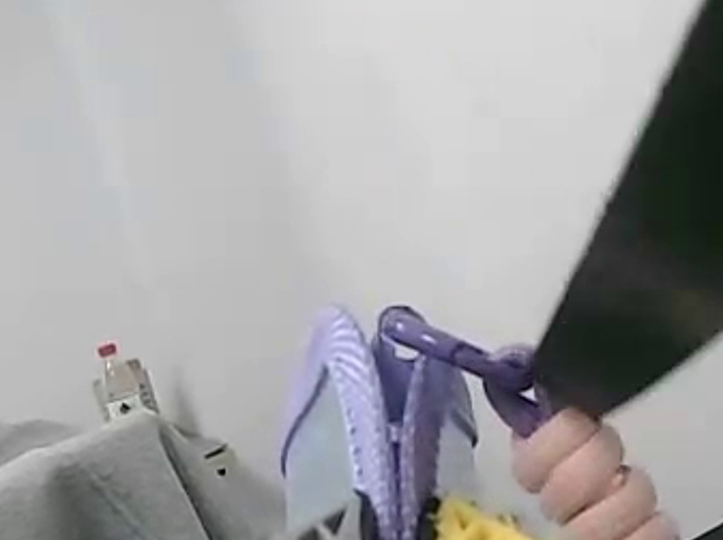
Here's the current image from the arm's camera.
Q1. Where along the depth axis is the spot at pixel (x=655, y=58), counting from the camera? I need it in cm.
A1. 86.7

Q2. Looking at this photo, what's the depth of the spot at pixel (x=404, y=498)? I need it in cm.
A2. 13.3

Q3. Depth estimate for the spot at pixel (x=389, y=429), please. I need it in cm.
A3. 14.3

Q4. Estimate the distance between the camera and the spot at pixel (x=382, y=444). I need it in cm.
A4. 14.0

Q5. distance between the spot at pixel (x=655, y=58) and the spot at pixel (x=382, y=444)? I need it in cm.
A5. 80.3

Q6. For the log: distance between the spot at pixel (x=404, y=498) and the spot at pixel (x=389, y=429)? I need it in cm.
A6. 1.3

